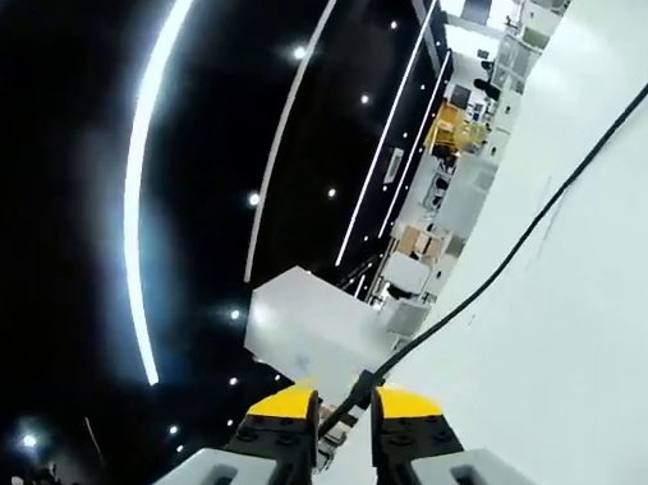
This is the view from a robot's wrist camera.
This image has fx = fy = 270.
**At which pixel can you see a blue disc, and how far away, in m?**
This photo doesn't show any blue disc.

**What's the spatial distance between the point at (x=161, y=215) and the point at (x=138, y=262)?**
roughly 0.70 m

**Locate a white box with one point.**
(x=313, y=323)

